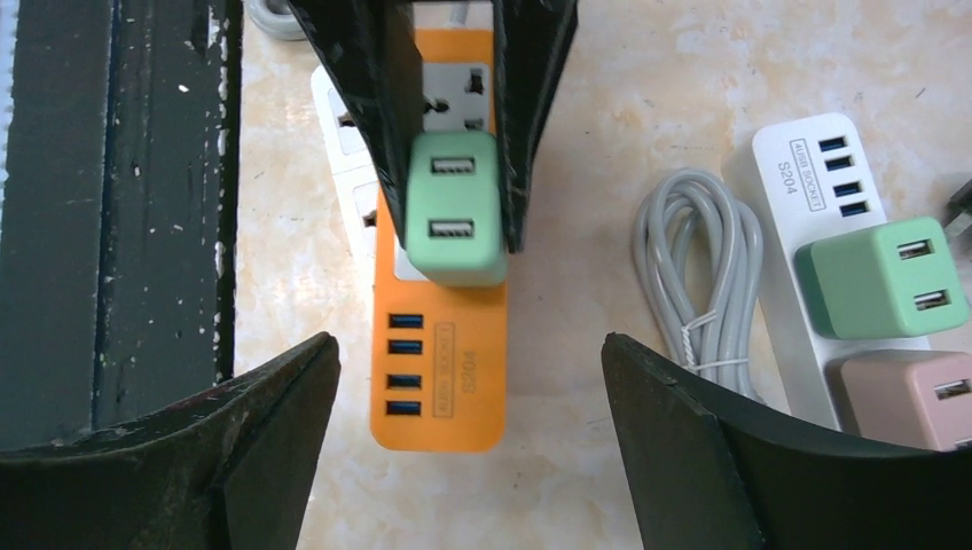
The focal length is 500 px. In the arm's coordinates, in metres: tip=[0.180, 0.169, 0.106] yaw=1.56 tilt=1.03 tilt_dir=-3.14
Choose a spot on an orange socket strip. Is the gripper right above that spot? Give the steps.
Orange socket strip: pixel (440, 325)
Spot straight below the gripper: (475, 348)
Error right in the image ~ -0.012 m
Error up in the image ~ 0.008 m
Image right, in the arm's axes = (cos(yaw), sin(yaw)) = (cos(1.56), sin(1.56)) = (0.011, 1.000)
Image up, in the arm's axes = (-sin(yaw), cos(yaw)) = (-1.000, 0.011)
Move = error right * image right + error up * image up = -0.012 * (0.011, 1.000) + 0.008 * (-1.000, 0.011) = (-0.008, -0.012) m
New position = tip + move = (0.180, 0.169) + (-0.008, -0.012) = (0.172, 0.157) m
Length of the move = sqrt((-0.008)**2 + (-0.012)**2) = 0.014 m
Lined up (within 0.02 m)? 0.014 < 0.02, so yes
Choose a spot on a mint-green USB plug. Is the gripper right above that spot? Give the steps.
Mint-green USB plug: pixel (876, 272)
Spot straight below the gripper: (475, 348)
Error right in the image ~ 0.141 m
Error up in the image ~ 0.028 m
Image right, in the arm's axes = (cos(yaw), sin(yaw)) = (cos(1.56), sin(1.56)) = (0.011, 1.000)
Image up, in the arm's axes = (-sin(yaw), cos(yaw)) = (-1.000, 0.011)
Move = error right * image right + error up * image up = 0.141 * (0.011, 1.000) + 0.028 * (-1.000, 0.011) = (-0.026, 0.141) m
New position = tip + move = (0.180, 0.169) + (-0.026, 0.141) = (0.154, 0.310) m
Length of the move = sqrt((-0.026)**2 + 0.141**2) = 0.143 m
Lined up (within 0.02 m)? 0.143 >= 0.02, so no
